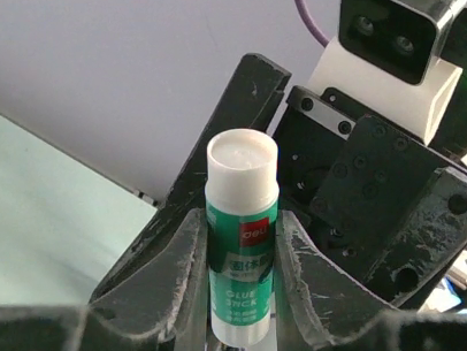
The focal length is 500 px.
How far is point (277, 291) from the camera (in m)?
0.09
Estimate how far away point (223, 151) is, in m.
0.13
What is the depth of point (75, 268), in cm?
65.6
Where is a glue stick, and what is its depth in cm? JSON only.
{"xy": [243, 151], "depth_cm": 12.7}
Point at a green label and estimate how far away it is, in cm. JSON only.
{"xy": [239, 234], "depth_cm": 13.0}
